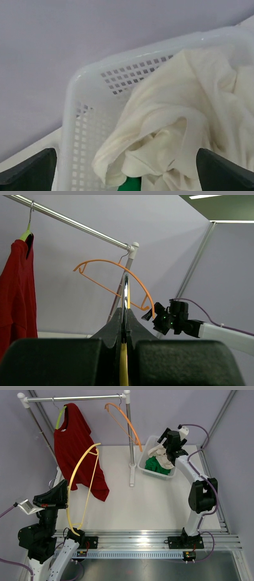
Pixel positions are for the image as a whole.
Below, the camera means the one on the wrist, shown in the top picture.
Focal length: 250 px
Prompt: From the wrist camera view, how far is the cream t-shirt located at x=208, y=107 from the fingertips?
Response: It measures 0.128 m.

Prompt: I want to know the distance between the gripper fingertips and the white basket located at x=71, y=113.
Response: 0.224 m from the fingertips.

